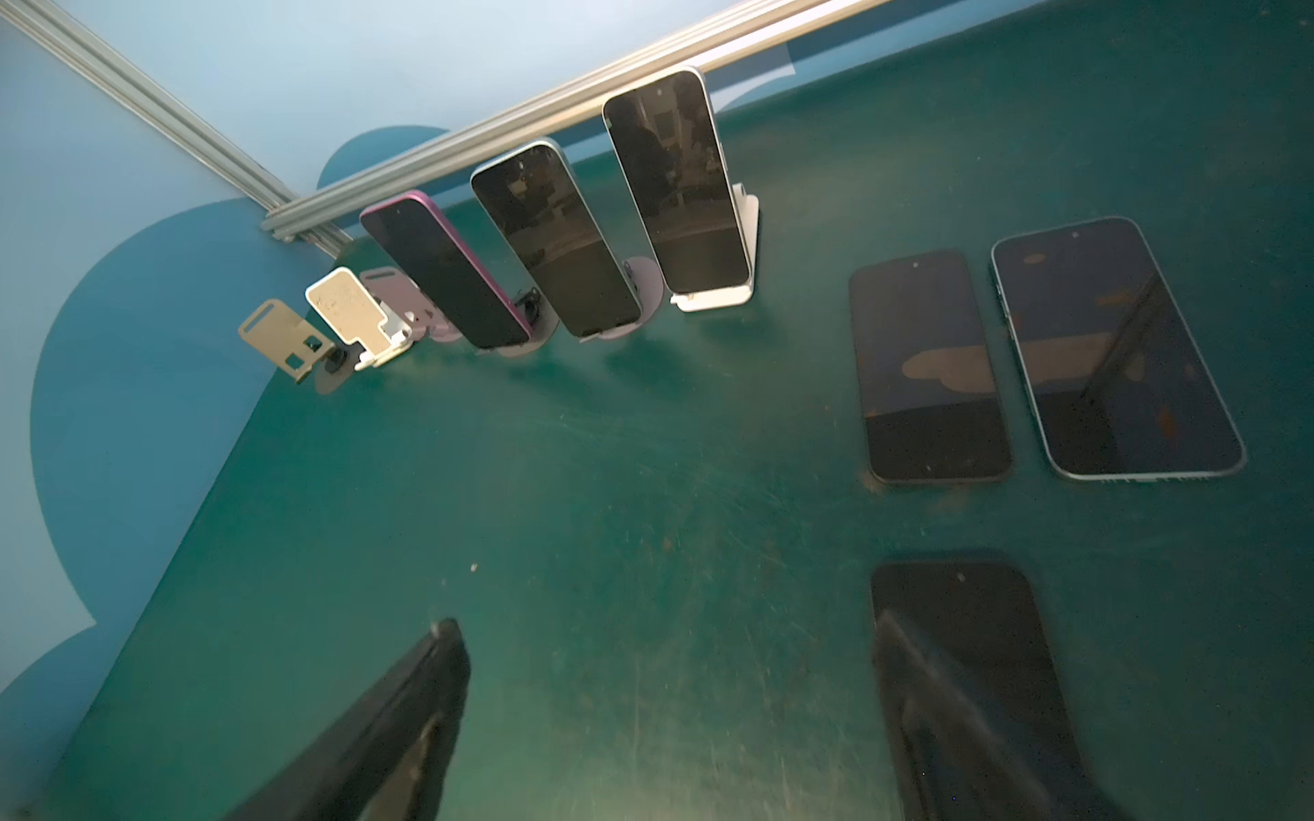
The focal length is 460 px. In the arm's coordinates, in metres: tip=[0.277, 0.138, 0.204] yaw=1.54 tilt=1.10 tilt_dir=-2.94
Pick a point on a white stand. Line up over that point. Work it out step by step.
White stand: pixel (736, 295)
Going straight down, the gripper lands at: (808, 676)
Offset right in the image: about -0.009 m
Offset up in the image: about 0.242 m
Image right, in the arm's axes = (cos(yaw), sin(yaw)) = (cos(1.54), sin(1.54)) = (0.031, 1.000)
Image up, in the arm's axes = (-sin(yaw), cos(yaw)) = (-1.000, 0.031)
Move = offset right * image right + offset up * image up = -0.009 * (0.031, 1.000) + 0.242 * (-1.000, 0.031) = (-0.242, -0.001) m
New position = tip + move = (0.277, 0.138) + (-0.242, -0.001) = (0.035, 0.137) m
Length of the move = sqrt((-0.242)^2 + (-0.001)^2) = 0.242 m
Lined up before the move (within 0.02 m)? 0.242 >= 0.02, so no
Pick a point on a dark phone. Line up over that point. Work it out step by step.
Dark phone: pixel (933, 414)
Going straight down, the gripper lands at: (808, 676)
Offset right in the image: about 0.094 m
Offset up in the image: about 0.120 m
Image right, in the arm's axes = (cos(yaw), sin(yaw)) = (cos(1.54), sin(1.54)) = (0.031, 1.000)
Image up, in the arm's axes = (-sin(yaw), cos(yaw)) = (-1.000, 0.031)
Move = offset right * image right + offset up * image up = 0.094 * (0.031, 1.000) + 0.120 * (-1.000, 0.031) = (-0.117, 0.098) m
New position = tip + move = (0.277, 0.138) + (-0.117, 0.098) = (0.160, 0.236) m
Length of the move = sqrt((-0.117)^2 + 0.098^2) = 0.153 m
Lined up before the move (within 0.02 m)? 0.153 >= 0.02, so no
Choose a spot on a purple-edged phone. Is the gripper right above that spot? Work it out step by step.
Purple-edged phone: pixel (413, 232)
Going straight down, the gripper lands at: (808, 676)
Offset right in the image: about -0.220 m
Offset up in the image: about 0.269 m
Image right, in the arm's axes = (cos(yaw), sin(yaw)) = (cos(1.54), sin(1.54)) = (0.031, 1.000)
Image up, in the arm's axes = (-sin(yaw), cos(yaw)) = (-1.000, 0.031)
Move = offset right * image right + offset up * image up = -0.220 * (0.031, 1.000) + 0.269 * (-1.000, 0.031) = (-0.276, -0.212) m
New position = tip + move = (0.277, 0.138) + (-0.276, -0.212) = (0.001, -0.074) m
Length of the move = sqrt((-0.276)^2 + (-0.212)^2) = 0.348 m
Lined up (within 0.02 m)? 0.348 >= 0.02, so no
